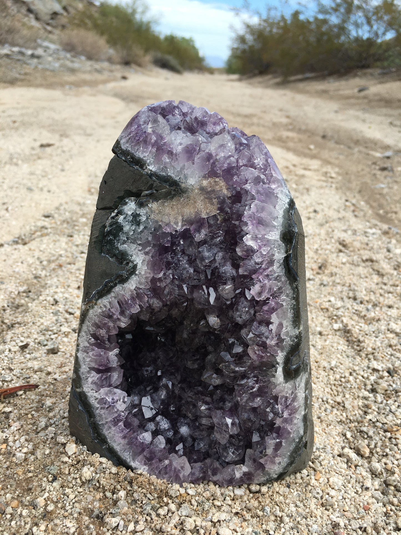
Give me the longest visible dimension of the purple amethyst crystal at (193, 306). I need it in cm.
Answer: 22.0
What's the distance from my viewpoint to the purple amethyst crystal at (193, 306), in cm?
Answer: 36.3
Is the purple amethyst crystal at (193, 306) more than 20 cm wide, edge to edge? Yes or no?
Answer: No
